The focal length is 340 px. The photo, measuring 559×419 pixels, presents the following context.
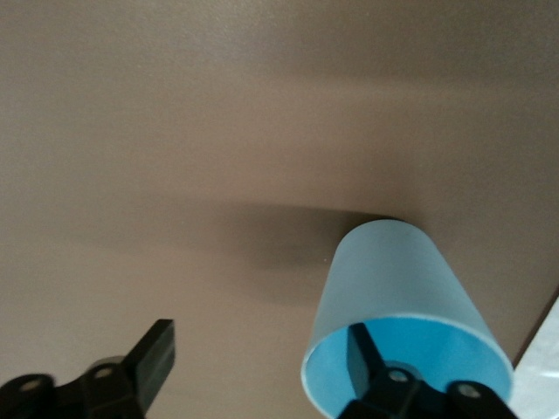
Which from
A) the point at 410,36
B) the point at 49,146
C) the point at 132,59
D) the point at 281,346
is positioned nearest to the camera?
the point at 410,36

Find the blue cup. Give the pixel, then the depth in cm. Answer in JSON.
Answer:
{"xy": [393, 270], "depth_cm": 13.5}

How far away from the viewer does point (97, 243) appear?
23.3 centimetres

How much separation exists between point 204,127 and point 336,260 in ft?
0.323

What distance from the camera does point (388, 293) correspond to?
12.2cm

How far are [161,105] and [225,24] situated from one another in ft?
0.175

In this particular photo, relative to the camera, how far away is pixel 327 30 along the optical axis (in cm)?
14.8

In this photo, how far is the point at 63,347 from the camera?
0.301 meters

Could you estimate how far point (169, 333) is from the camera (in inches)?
5.90

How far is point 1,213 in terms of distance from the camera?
23.4 cm

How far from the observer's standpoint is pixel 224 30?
154mm

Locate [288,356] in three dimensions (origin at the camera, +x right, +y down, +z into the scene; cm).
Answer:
(0.5, 10.8, 25.4)

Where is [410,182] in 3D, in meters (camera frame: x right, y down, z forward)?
(0.066, -0.016, 0.174)

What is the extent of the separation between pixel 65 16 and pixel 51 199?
11.4 centimetres

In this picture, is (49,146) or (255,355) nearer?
(49,146)

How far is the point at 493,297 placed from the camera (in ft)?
0.650

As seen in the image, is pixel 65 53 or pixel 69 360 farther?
pixel 69 360

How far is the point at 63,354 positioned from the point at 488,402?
0.341 m
